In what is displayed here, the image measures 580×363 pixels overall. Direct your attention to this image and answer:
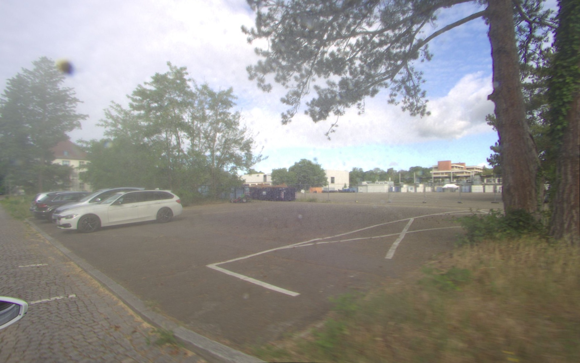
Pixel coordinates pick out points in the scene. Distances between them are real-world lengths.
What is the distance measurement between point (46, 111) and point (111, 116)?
6234cm

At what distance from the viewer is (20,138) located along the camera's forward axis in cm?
6229

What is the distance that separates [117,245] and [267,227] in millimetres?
4713

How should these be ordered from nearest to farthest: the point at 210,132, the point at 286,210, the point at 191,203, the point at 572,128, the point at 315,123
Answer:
the point at 572,128 < the point at 315,123 < the point at 286,210 < the point at 191,203 < the point at 210,132

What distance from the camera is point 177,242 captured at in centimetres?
849

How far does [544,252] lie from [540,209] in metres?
1.93

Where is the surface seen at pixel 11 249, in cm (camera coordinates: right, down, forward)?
(-766, 164, 814)

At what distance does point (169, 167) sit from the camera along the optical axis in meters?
22.8

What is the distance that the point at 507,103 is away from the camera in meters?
6.74

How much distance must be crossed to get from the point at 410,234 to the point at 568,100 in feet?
15.1

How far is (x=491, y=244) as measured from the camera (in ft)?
19.9

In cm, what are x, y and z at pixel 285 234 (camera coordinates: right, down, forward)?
(-17, 144, 936)

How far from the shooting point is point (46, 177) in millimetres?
70571

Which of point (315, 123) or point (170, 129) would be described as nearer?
point (315, 123)

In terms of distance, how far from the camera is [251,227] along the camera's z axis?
11.0m

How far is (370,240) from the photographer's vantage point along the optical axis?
799cm

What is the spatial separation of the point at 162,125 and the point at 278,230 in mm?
13718

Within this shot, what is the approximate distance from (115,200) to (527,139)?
13.3 meters

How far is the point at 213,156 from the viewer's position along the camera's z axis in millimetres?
25904

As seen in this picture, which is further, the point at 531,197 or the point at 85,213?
the point at 85,213

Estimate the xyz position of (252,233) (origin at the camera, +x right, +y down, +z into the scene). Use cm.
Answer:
(-125, 145, 969)

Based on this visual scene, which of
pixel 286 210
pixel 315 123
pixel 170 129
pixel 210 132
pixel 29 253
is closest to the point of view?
pixel 29 253

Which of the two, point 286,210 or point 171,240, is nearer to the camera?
point 171,240
